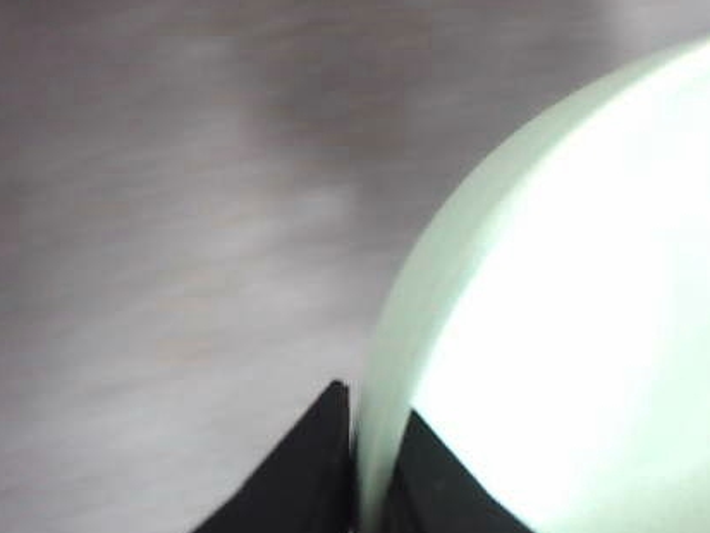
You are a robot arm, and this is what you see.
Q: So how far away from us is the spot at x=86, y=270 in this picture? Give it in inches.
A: approx. 9.2 in
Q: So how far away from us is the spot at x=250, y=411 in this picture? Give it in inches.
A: approx. 9.9 in
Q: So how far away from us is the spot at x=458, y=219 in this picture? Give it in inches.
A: approx. 4.3 in
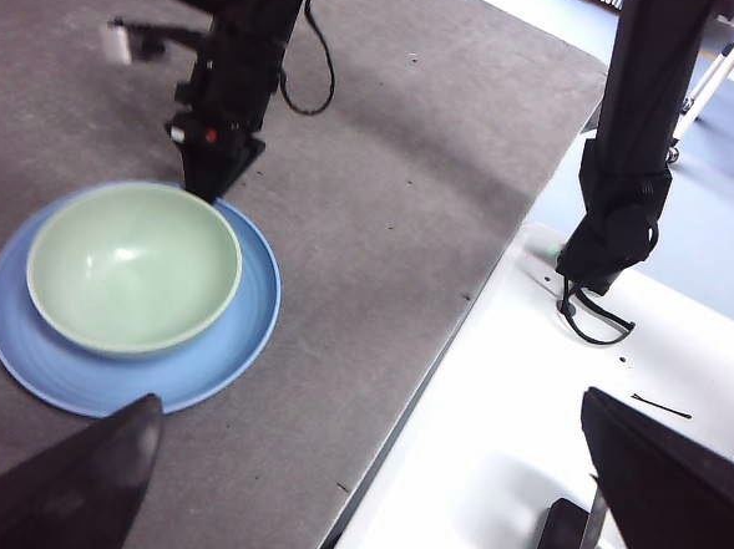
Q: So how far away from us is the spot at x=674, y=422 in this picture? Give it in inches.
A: approx. 19.8 in
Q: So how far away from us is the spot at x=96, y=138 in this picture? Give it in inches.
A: approx. 22.5 in
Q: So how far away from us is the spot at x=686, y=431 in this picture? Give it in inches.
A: approx. 19.7 in
